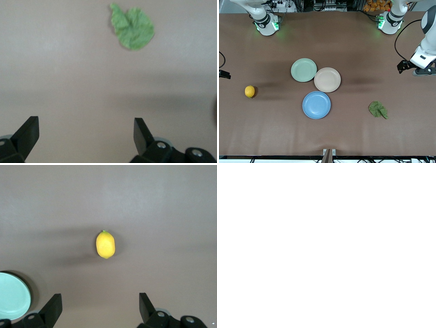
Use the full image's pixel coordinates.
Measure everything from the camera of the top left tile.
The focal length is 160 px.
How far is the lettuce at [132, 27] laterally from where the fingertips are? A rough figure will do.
111 millimetres right
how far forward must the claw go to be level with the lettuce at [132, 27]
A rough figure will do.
308 millimetres
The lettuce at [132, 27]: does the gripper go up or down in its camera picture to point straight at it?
up
